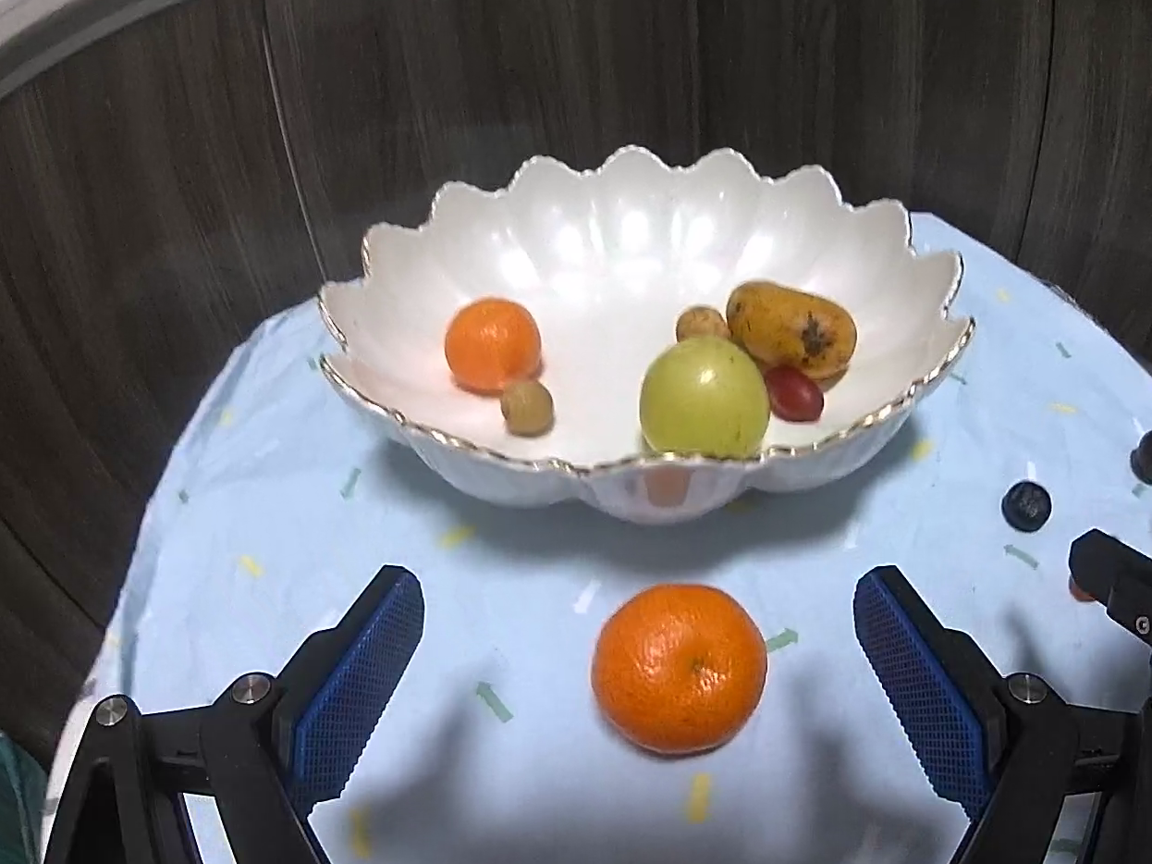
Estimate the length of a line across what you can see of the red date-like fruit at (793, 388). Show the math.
Physical size ~ 2.4 cm
Opposite edges: (788, 366), (801, 421)
Apparent size = sqrt((801 - 788)**2 + (421 - 366)**2) = 57 px
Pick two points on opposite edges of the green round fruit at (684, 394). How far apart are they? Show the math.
Physical size ~ 4.5 cm
Opposite edges: (640, 390), (768, 402)
Apparent size = sqrt((768 - 640)**2 + (402 - 390)**2) = 129 px
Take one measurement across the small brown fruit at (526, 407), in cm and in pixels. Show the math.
Physical size ~ 2.2 cm
Opposite edges: (525, 380), (529, 435)
Apparent size = sqrt((529 - 525)**2 + (435 - 380)**2) = 55 px
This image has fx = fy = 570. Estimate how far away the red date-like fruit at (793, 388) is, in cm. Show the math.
Distance = focal length * physical size / apparent size = 570 * 2.4 / 57 = 24.0 cm
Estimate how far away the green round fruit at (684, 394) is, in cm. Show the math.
Distance = focal length * physical size / apparent size = 570 * 4.5 / 129 = 19.9 cm
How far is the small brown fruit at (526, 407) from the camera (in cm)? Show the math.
Distance = focal length * physical size / apparent size = 570 * 2.2 / 55 = 22.8 cm
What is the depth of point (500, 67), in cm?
42.2
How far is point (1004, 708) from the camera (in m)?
0.063
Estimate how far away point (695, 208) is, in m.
0.342
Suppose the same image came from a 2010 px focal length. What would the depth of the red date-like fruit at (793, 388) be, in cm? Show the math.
Distance = focal length * physical size / apparent size = 2010 * 2.4 / 57 = 84.6 cm
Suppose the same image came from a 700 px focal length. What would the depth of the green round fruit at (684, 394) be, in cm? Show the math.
Distance = focal length * physical size / apparent size = 700 * 4.5 / 129 = 24.4 cm
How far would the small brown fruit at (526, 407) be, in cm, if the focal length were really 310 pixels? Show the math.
Distance = focal length * physical size / apparent size = 310 * 2.2 / 55 = 12.4 cm
